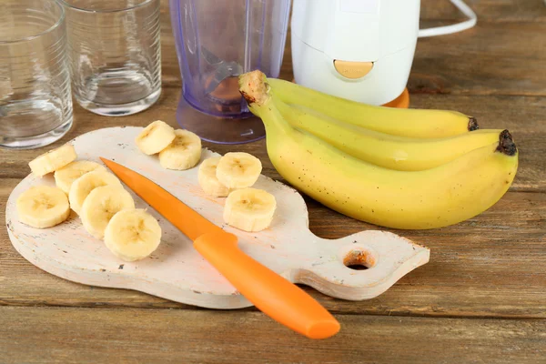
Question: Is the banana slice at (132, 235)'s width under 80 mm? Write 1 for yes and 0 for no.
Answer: 1

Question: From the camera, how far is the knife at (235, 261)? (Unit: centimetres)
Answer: About 65.6 cm from the camera.

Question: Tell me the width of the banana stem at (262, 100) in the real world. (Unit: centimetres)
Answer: Around 1.8 cm, I'd say.

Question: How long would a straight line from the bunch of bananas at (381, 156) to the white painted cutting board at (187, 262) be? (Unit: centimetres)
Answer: Straight line: 15.6 cm.

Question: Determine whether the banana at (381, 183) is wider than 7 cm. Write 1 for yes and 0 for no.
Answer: 0

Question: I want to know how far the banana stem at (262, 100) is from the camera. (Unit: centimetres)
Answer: It's about 74.3 cm away.

